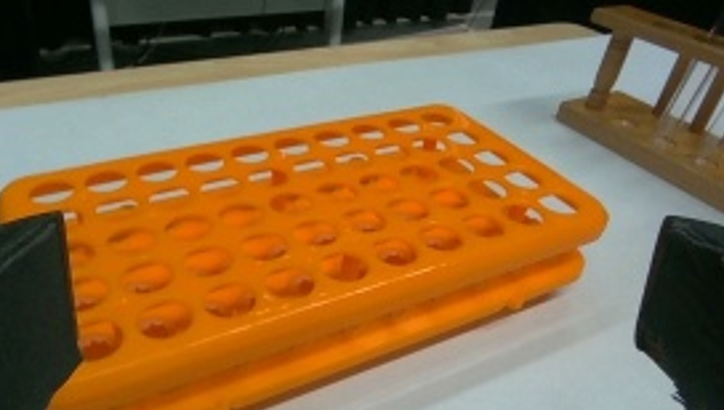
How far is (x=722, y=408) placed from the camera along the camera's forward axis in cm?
7.7

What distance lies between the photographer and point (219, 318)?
18.5cm

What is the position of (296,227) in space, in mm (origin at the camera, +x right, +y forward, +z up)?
(-27, 231, -9)

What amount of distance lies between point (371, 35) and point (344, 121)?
2.314 meters

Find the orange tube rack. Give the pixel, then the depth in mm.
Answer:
(296,254), 217 mm

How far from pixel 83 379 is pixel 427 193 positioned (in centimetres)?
16.2

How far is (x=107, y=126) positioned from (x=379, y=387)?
26.3cm

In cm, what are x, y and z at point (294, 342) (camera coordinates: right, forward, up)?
(-2.3, 19.4, -4.7)

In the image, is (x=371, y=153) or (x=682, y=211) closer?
(x=371, y=153)

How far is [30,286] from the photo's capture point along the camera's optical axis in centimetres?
7.2

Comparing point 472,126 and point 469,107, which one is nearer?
point 472,126

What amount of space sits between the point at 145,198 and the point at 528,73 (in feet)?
1.340

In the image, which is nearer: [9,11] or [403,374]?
[403,374]

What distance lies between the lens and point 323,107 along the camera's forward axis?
437mm

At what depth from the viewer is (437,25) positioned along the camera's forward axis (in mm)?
2735

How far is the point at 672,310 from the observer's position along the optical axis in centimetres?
8.4

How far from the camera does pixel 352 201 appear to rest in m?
0.254

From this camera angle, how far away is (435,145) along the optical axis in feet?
1.020
